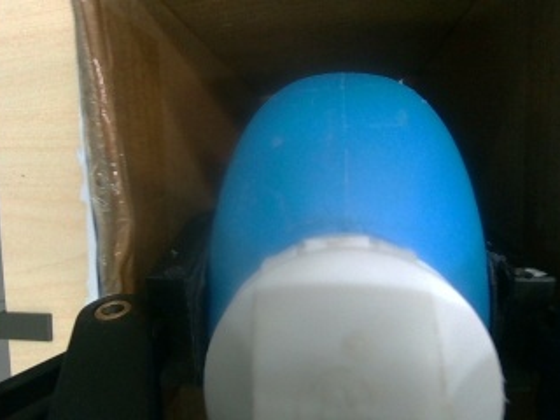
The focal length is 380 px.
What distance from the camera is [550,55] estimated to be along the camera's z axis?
85 millimetres

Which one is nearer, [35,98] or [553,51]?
[553,51]

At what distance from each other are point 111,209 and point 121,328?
0.03m

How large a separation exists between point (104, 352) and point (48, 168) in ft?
0.87

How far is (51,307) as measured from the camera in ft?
0.93

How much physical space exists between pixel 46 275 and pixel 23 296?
0.03 m

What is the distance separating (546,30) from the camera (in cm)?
8.6

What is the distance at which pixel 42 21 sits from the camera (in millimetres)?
274

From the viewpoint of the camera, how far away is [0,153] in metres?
0.29

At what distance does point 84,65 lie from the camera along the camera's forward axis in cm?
7.5

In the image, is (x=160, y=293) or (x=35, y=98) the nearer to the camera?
(x=160, y=293)

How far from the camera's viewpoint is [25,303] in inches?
11.34

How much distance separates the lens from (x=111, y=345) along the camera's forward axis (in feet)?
0.20

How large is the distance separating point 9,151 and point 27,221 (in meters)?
0.05

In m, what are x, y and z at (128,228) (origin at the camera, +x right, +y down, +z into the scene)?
(-0.029, 0.004, 0.075)

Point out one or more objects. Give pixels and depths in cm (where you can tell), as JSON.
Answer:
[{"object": "blue bottle", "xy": [350, 184]}, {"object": "white cap", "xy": [354, 349], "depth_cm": 5.4}, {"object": "open cardboard box", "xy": [139, 132], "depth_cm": 8.9}]

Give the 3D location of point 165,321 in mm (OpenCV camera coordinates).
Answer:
(-22, 21, 73)

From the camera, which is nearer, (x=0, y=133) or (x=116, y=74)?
(x=116, y=74)
